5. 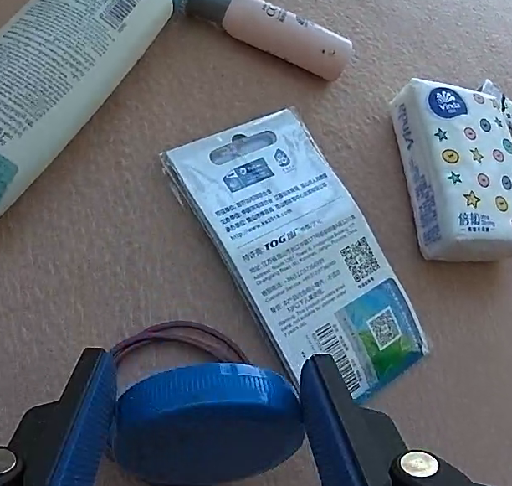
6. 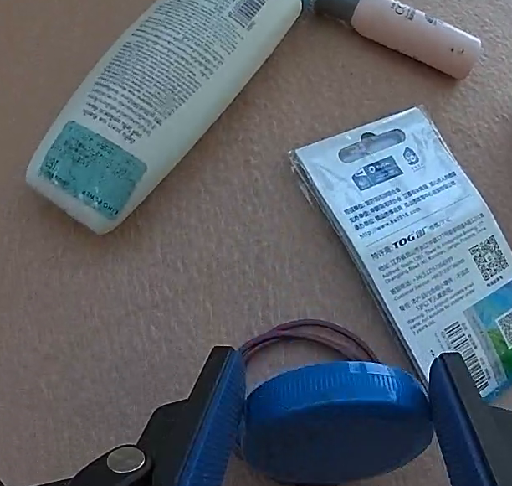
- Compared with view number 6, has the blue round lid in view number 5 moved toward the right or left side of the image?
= left
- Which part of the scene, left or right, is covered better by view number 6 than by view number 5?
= left
